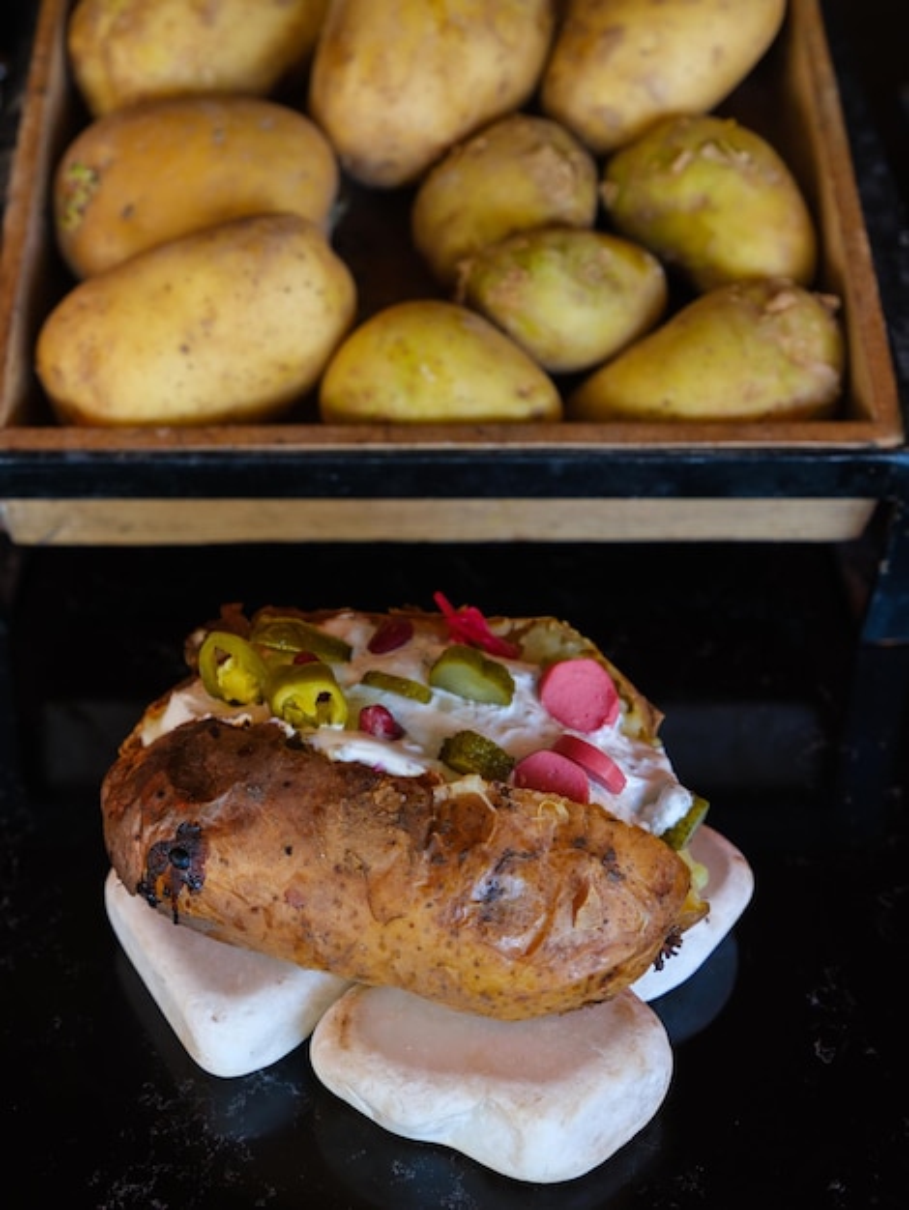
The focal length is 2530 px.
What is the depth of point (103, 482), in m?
0.754
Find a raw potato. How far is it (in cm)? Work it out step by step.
Location: (200, 327)
Opposite edges: (41, 381), (351, 277)
Apparent size = √((351 - 41)² + (381 - 277)²) = 327 px
Actual size ≈ 10.0 cm
Distance from the camera = focal length × actual size / apparent size = 2530 × 10.0 / 327 = 77.4 cm
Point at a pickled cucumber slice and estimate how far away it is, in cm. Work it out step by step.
Location: (300, 638)
Opposite edges: (254, 627), (351, 652)
Apparent size = √((351 - 254)² + (652 - 627)²) = 100 px
Actual size ≈ 2.7 cm
Distance from the camera = focal length × actual size / apparent size = 2530 × 2.7 / 100 = 68.3 cm
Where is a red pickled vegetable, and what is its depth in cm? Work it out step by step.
Location: (474, 629)
Opposite edges: (434, 600), (517, 658)
Apparent size = √((517 - 434)² + (658 - 600)²) = 101 px
Actual size ≈ 2.8 cm
Distance from the camera = focal length × actual size / apparent size = 2530 × 2.8 / 101 = 70.1 cm
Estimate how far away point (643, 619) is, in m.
0.805
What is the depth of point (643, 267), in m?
0.800
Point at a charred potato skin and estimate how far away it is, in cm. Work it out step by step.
Location: (393, 870)
Opposite edges: (103, 806), (677, 934)
Apparent size = √((677 - 103)² + (934 - 806)²) = 588 px
Actual size ≈ 14.7 cm
Distance from the camera = focal length × actual size / apparent size = 2530 × 14.7 / 588 = 63.2 cm
